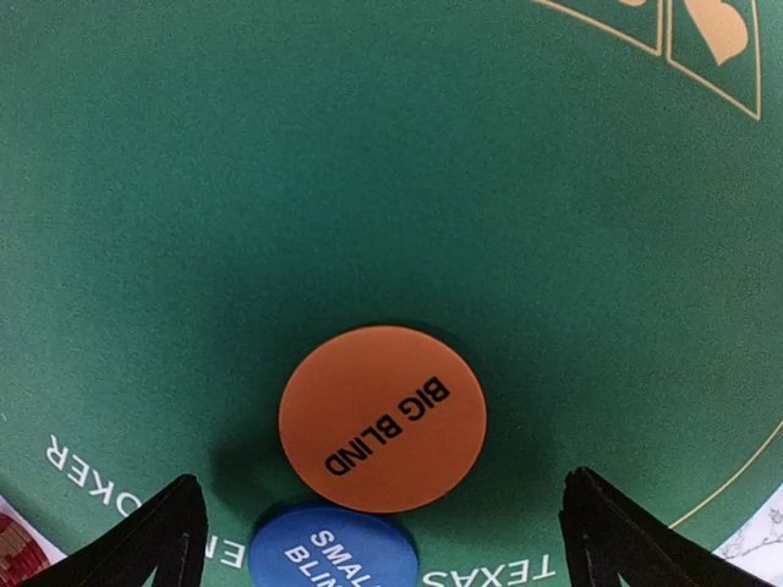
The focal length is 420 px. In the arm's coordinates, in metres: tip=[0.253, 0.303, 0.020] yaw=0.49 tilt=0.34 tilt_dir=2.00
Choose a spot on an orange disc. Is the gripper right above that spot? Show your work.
Orange disc: pixel (384, 410)
Going straight down, the gripper lands at: (385, 496)
Error right in the picture ≈ -0.001 m
Error up in the picture ≈ 0.024 m
Picture right, in the arm's axes = (cos(yaw), sin(yaw)) = (cos(0.49), sin(0.49)) = (0.882, 0.471)
Picture up, in the arm's axes = (-sin(yaw), cos(yaw)) = (-0.471, 0.882)
Move = error right · picture right + error up · picture up = -0.001 · (0.882, 0.471) + 0.024 · (-0.471, 0.882) = (-0.012, 0.021) m
Target = tip + move = (0.253, 0.303) + (-0.012, 0.021) = (0.241, 0.324) m
Length of the move = √((-0.012)² + 0.021²) = 0.024 m
Lined up (within 0.02 m)? 0.024 ≥ 0.02, so no
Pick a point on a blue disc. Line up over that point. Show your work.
Blue disc: pixel (313, 544)
Going straight down, the gripper lands at: (385, 496)
Error right in the picture ≈ -0.020 m
Error up in the picture ≈ -0.016 m
Picture right, in the arm's axes = (cos(yaw), sin(yaw)) = (cos(0.49), sin(0.49)) = (0.882, 0.471)
Picture up, in the arm's axes = (-sin(yaw), cos(yaw)) = (-0.471, 0.882)
Move = error right · picture right + error up · picture up = -0.020 · (0.882, 0.471) + (-0.016) · (-0.471, 0.882) = (-0.010, -0.024) m
Target = tip + move = (0.253, 0.303) + (-0.010, -0.024) = (0.243, 0.279) m
Length of the move = √((-0.010)² + (-0.024)²) = 0.026 m
Lined up before moving (within 0.02 m)? 0.026 ≥ 0.02, so no
